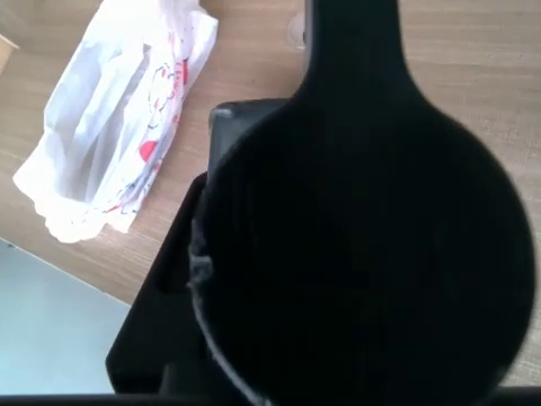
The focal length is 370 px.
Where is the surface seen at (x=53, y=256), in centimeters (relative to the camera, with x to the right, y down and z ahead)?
(-30.4, 7.5, 49.4)

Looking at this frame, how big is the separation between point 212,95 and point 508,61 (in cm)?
32.7

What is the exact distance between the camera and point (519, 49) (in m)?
0.38

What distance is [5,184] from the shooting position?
22.50 inches

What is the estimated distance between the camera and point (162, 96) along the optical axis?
0.43 meters

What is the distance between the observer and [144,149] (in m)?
0.43

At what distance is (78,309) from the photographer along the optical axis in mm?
1296

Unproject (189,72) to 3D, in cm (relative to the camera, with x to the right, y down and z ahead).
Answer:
(-10.7, -17.3, 48.1)

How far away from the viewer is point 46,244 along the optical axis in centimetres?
50.6

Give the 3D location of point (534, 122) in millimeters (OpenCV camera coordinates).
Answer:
(240, -74, 353)

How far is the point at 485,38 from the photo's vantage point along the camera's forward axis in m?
0.39

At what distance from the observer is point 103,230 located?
0.48 meters

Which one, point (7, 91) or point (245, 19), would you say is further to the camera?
point (7, 91)

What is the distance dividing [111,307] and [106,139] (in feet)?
3.06

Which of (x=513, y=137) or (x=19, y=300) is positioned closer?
(x=513, y=137)

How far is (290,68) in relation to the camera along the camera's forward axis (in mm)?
454

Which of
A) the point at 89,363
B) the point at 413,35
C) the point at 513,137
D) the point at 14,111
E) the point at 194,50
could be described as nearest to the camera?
the point at 513,137

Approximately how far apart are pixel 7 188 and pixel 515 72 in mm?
698

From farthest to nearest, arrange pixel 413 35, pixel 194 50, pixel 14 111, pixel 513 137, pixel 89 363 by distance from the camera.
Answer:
pixel 89 363, pixel 14 111, pixel 194 50, pixel 413 35, pixel 513 137

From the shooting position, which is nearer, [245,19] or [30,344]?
[245,19]

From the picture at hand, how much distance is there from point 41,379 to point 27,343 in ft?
0.51

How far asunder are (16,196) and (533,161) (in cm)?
67.0

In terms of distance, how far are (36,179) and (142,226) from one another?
147mm
